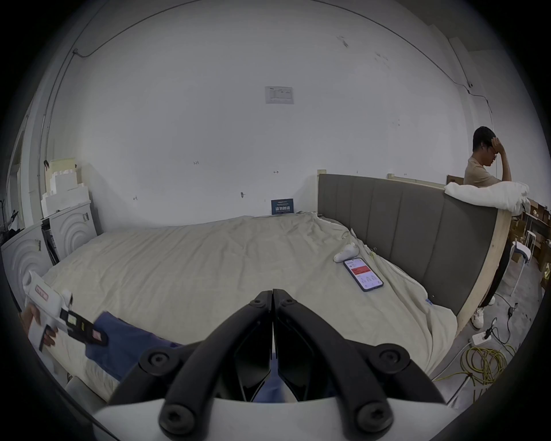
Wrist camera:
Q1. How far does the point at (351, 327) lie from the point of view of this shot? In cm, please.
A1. Approximately 30.8cm

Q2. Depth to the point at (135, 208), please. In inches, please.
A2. Approximately 43.2in

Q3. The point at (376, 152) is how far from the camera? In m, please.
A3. Approximately 1.278m

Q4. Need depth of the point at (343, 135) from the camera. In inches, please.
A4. Approximately 47.1in

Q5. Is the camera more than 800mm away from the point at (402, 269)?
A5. No

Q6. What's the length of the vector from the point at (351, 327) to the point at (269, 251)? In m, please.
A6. Approximately 0.450m

